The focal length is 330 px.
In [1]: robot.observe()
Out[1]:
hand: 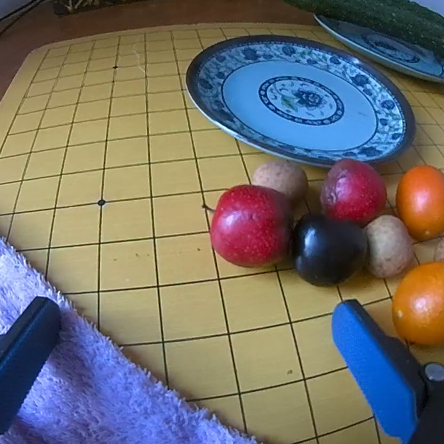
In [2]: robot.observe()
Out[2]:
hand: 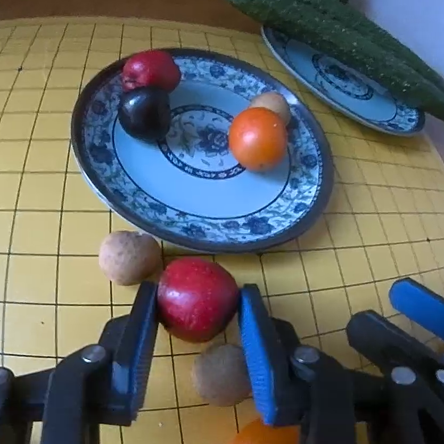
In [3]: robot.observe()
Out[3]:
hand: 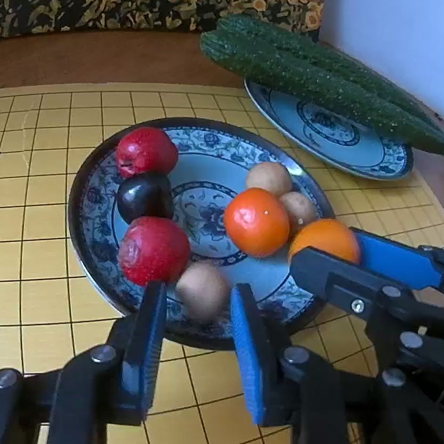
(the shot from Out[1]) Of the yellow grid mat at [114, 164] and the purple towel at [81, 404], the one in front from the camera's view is the purple towel.
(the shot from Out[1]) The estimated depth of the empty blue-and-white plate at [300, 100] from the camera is 19.2cm.
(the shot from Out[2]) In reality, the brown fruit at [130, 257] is 2.5cm wide.
